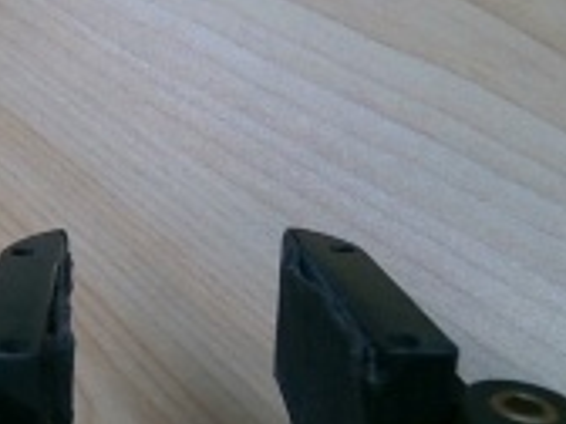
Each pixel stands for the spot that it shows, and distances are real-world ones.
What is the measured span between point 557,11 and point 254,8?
2.36 inches

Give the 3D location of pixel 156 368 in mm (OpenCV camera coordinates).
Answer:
(-23, 28, 131)

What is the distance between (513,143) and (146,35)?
0.253ft

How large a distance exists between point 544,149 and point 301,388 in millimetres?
82

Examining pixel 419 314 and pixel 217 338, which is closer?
pixel 419 314

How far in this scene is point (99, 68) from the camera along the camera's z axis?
0.513 feet

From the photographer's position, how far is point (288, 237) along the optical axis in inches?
3.90

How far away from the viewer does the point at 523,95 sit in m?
0.156

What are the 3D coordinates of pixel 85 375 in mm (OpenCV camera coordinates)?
(-36, 30, 129)

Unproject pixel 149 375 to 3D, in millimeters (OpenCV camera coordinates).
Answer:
(-24, 30, 130)

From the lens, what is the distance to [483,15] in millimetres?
163

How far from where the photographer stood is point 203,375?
0.130 meters

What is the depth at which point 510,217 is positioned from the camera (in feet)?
0.476

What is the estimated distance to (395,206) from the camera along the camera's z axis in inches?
5.71

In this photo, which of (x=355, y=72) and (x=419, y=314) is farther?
(x=355, y=72)

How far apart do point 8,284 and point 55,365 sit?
14 mm

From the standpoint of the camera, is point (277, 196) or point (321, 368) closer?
point (321, 368)

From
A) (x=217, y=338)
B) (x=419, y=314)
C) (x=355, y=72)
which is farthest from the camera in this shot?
(x=355, y=72)

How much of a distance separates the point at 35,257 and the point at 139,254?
0.052 m

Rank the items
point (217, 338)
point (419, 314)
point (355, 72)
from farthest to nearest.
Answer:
point (355, 72), point (217, 338), point (419, 314)

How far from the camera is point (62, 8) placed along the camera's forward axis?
0.163m

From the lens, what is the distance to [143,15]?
0.162 m
